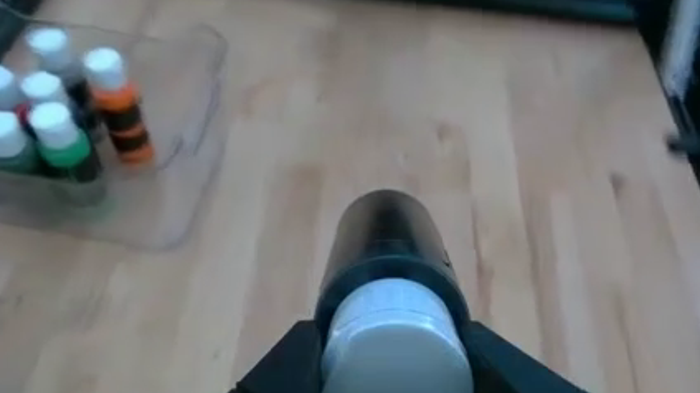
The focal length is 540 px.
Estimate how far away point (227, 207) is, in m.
0.472
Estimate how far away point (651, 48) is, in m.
0.642
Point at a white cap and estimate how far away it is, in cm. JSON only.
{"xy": [397, 374], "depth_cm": 8.8}
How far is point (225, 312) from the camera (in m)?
0.416
